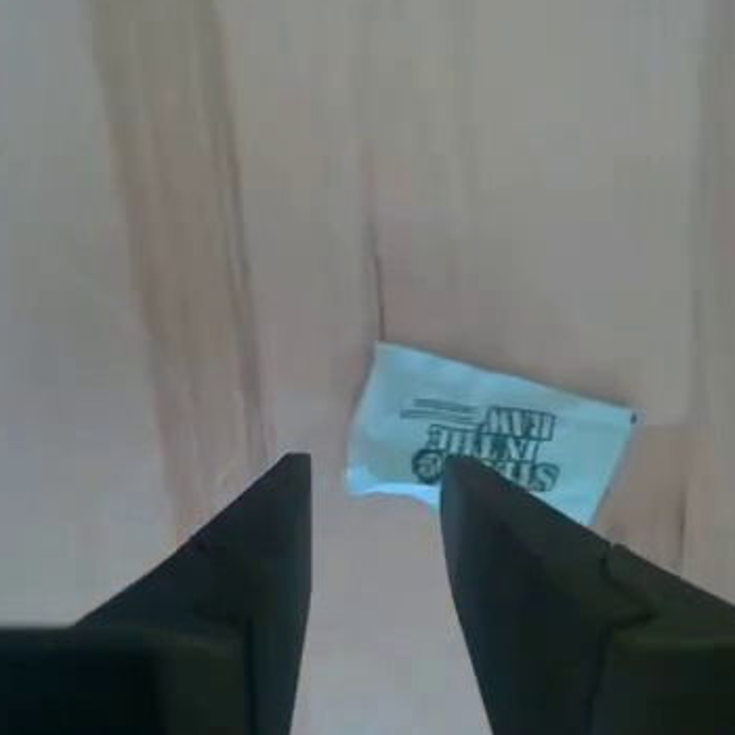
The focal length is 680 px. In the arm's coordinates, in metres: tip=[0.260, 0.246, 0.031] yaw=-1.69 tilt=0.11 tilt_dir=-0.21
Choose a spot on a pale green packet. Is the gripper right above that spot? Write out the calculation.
Pale green packet: pixel (444, 408)
Going straight down, the gripper lands at: (362, 419)
Offset right in the picture ≈ 0.017 m
Offset up in the picture ≈ 0.003 m
Picture right, in the arm's axes = (cos(yaw), sin(yaw)) = (cos(-1.69), sin(-1.69)) = (-0.119, -0.993)
Picture up, in the arm's axes = (-sin(yaw), cos(yaw)) = (0.993, -0.119)
Move = offset right * picture right + offset up * picture up = 0.017 * (-0.119, -0.993) + 0.003 * (0.993, -0.119) = (0.001, -0.017) m
Target = tip + move = (0.260, 0.246) + (0.001, -0.017) = (0.261, 0.229) m
Length of the move = sqrt(0.001^2 + (-0.017)^2) = 0.017 m
Lined up (within 0.02 m)? 0.017 < 0.02, so yes
